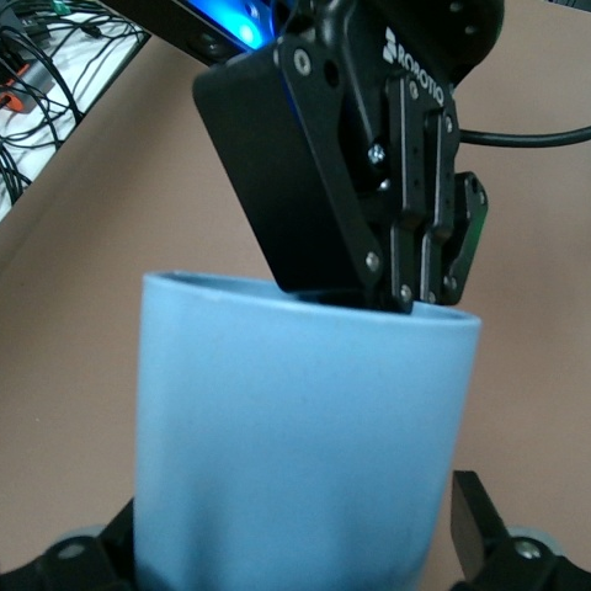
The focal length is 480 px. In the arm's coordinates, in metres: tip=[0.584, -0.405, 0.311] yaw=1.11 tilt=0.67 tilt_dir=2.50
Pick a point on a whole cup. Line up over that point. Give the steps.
Whole cup: at (298, 419)
Where the gripper would land: (319, 481)
Gap right in the image ≈ -0.010 m
Gap up in the image ≈ -0.004 m
Image right, in the arm's axes = (cos(yaw), sin(yaw)) = (cos(1.11), sin(1.11)) = (0.445, 0.896)
Image up, in the arm's axes = (-sin(yaw), cos(yaw)) = (-0.896, 0.445)
Move = gap right × image right + gap up × image up = -0.010 × (0.445, 0.896) + (-0.004) × (-0.896, 0.445) = (-0.001, -0.011) m
Goal = tip + move = (0.584, -0.405) + (-0.001, -0.011) = (0.583, -0.416) m
Distance to move = √((-0.001)² + (-0.011)²) = 0.011 m
Lined up to begin with (within 0.02 m)? 0.011 < 0.02, so yes
